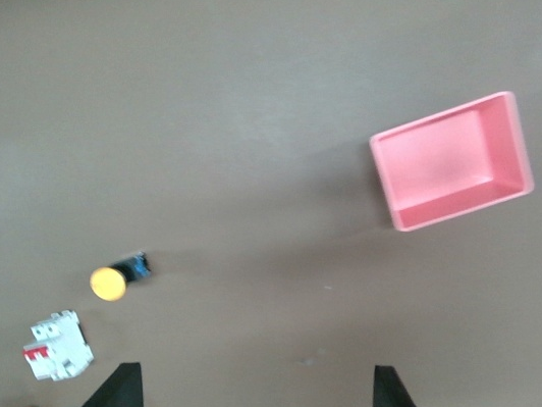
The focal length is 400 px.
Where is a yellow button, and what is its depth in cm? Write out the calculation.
Pixel: (107, 282)
Edge pixels: (91, 284), (125, 284)
Apparent span = 125 − 91 = 34 px
True span ≈ 4.0 cm
Distance = focal length × true span ÷ apparent span = 400 × 4.0 ÷ 34 = 47.1 cm
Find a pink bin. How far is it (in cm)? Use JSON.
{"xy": [451, 163], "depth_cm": 47.3}
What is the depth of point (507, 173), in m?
0.445
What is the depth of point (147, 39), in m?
0.463
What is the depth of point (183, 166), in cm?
49.2
